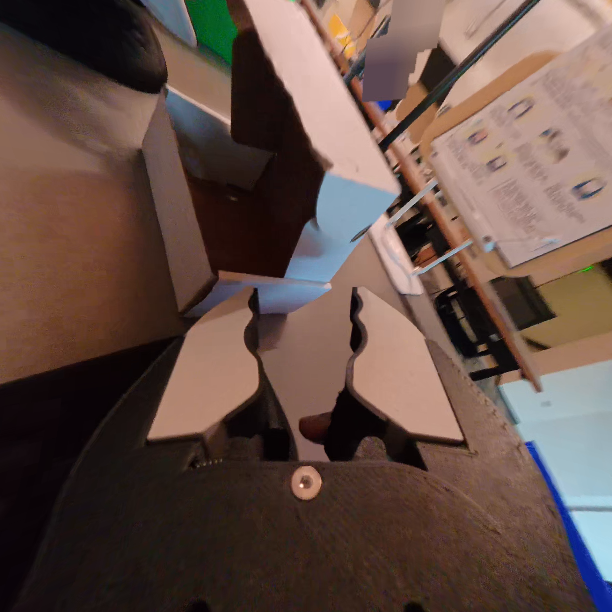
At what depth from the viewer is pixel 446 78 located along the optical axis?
129.5 cm

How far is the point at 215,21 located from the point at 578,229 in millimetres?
598

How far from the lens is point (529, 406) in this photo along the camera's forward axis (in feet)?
11.976

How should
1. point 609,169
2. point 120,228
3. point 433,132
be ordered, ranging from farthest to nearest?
point 433,132, point 609,169, point 120,228

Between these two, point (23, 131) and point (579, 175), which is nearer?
point (23, 131)

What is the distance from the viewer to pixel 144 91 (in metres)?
0.239

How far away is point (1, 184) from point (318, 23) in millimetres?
3028

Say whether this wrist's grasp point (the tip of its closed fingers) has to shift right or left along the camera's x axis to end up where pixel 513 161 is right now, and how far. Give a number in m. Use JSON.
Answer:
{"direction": "right", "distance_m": 0.351}

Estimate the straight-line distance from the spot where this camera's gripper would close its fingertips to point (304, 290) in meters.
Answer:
0.051

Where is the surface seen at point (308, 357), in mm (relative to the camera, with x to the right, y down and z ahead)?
(3, 48, 241)

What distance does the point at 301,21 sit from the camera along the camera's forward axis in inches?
6.42

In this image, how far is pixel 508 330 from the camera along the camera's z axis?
1.453m

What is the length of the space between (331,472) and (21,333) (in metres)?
0.149

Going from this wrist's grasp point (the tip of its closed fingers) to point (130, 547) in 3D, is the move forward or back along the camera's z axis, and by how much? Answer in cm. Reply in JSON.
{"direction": "back", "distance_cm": 10.3}

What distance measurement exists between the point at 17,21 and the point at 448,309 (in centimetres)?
193.2

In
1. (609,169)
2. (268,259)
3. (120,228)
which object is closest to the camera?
(120,228)

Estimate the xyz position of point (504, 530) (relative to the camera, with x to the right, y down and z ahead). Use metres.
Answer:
(0.036, 0.041, 0.047)

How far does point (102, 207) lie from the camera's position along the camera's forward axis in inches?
6.52

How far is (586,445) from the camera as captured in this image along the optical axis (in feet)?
10.694

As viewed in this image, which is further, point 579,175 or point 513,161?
point 513,161

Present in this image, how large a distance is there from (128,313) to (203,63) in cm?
38.4

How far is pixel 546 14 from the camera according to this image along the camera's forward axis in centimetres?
339.8

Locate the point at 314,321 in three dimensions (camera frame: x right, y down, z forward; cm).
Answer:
(0.9, 1.6, 27.2)

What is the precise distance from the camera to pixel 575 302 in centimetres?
445.4

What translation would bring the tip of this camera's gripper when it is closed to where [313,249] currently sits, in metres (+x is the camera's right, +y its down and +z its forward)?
(0.005, -0.027, 0.017)

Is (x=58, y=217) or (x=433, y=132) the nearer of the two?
(x=58, y=217)

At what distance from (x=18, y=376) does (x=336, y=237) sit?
15.8 cm
